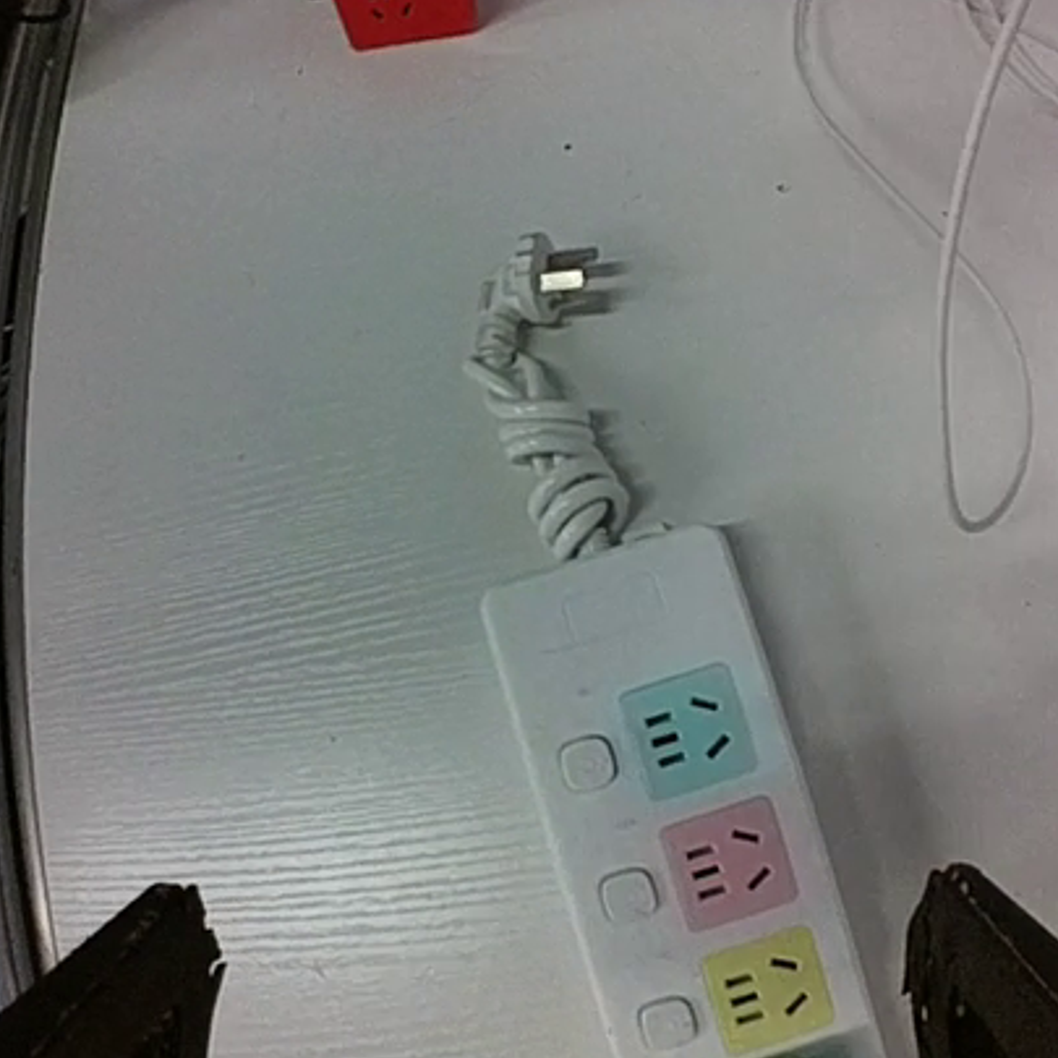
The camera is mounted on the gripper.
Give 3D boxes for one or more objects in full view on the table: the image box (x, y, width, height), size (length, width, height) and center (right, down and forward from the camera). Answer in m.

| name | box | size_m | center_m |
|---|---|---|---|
| white cable | [465, 235, 165, 327] | [0.112, 0.048, 0.029] | [0.005, -0.043, 0.306] |

